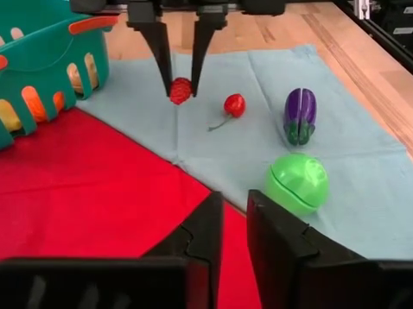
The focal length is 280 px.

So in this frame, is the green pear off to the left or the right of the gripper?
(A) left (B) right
B
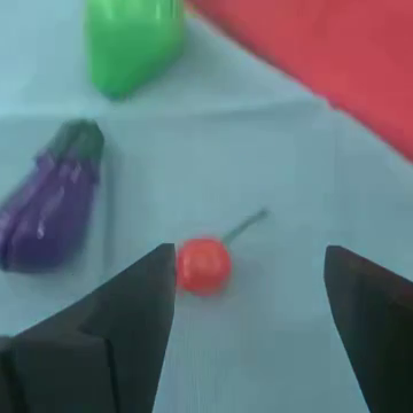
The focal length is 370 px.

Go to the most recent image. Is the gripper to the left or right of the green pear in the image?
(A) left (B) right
B
